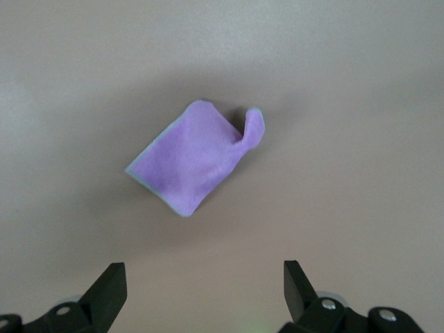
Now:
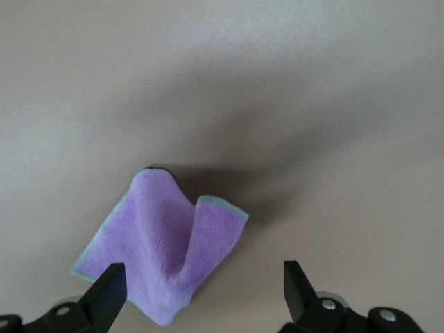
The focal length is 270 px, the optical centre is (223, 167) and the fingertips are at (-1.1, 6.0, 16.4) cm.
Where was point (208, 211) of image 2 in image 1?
[252, 116]
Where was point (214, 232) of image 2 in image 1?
[257, 125]
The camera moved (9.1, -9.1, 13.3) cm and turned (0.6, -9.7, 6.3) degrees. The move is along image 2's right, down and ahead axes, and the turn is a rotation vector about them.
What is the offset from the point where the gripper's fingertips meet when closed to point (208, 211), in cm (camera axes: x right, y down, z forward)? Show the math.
Same point in image 1: (252, 116)
Lens distortion: small
Corrected for the turn = (252, 116) rotated by (-0.6, 9.7, -6.3) degrees = (293, 112)
Parallax in y = 112 - 211 = -99 px
Pixels from centre = 112 - 167 = -55 px
Depth = (focal length * move down - pixels from centre * move ahead) / parallax = (270 * (-9.1) - (-55) * 13.3) / (-99) = (-2457 - (-731.5)) / (-99) = -1725.5 / (-99) = 17.4 cm
Right of the camera = (x - centre x) * depth / focal length = (208 - 223) * 17.4 / 270 = -1.0 cm
Down from the camera = (y - centre y) * depth / focal length = (211 - 167) * 17.4 / 270 = 2.8 cm
Offset = (right, down, depth) - fingertips = (-1.0, 2.8, 17.4) - (-1.1, 6.0, 16.4) = (0.1, -3.2, 1.0) cm
Is that point where the fingertips would close? no
